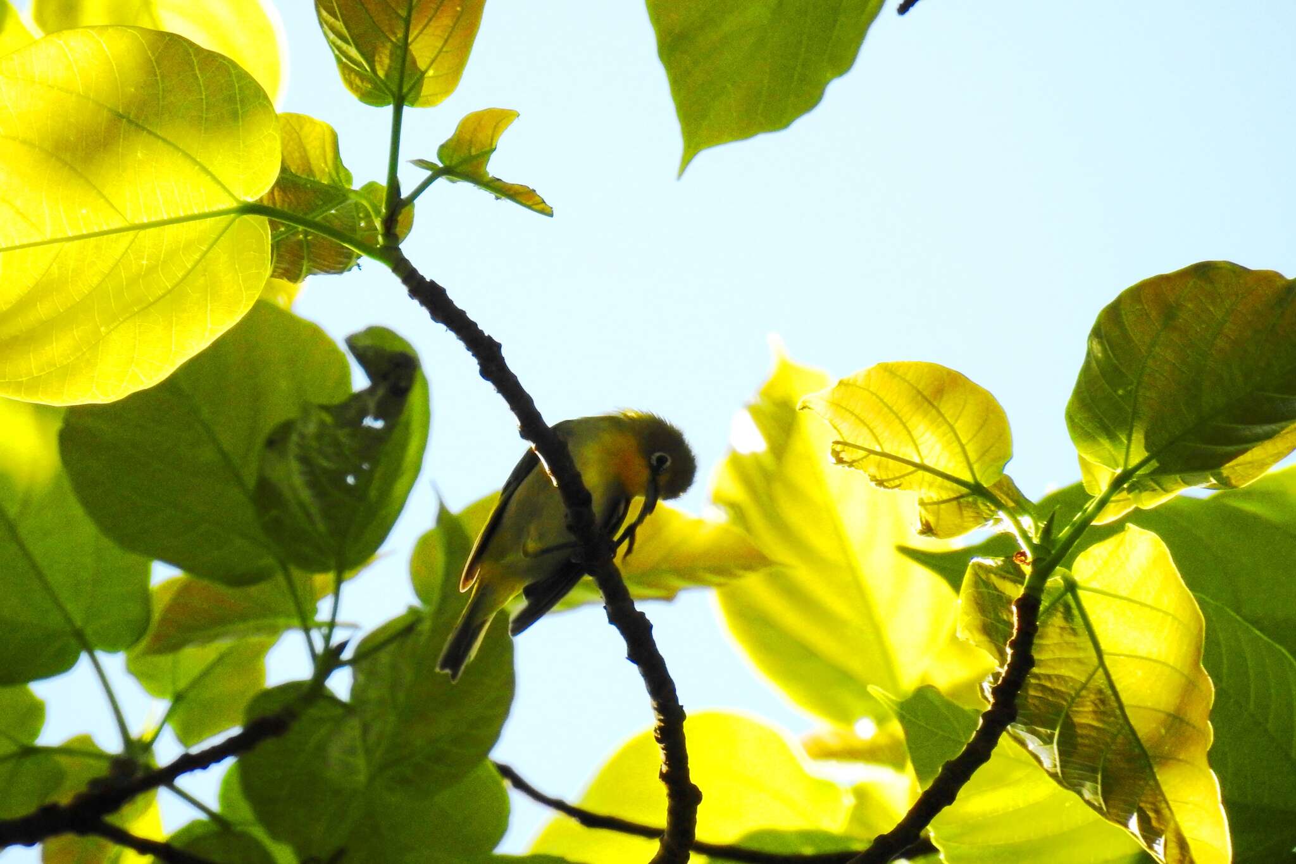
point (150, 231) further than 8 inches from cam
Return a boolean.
True
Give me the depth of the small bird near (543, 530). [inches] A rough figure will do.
About 20 inches.
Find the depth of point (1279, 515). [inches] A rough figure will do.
Point (1279, 515) sits about 12 inches away.
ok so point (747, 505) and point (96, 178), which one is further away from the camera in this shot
Point (747, 505), by depth.
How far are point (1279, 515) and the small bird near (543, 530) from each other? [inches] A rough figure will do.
My estimate is 10 inches.
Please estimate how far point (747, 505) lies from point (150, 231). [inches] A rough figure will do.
They're about 5 inches apart.
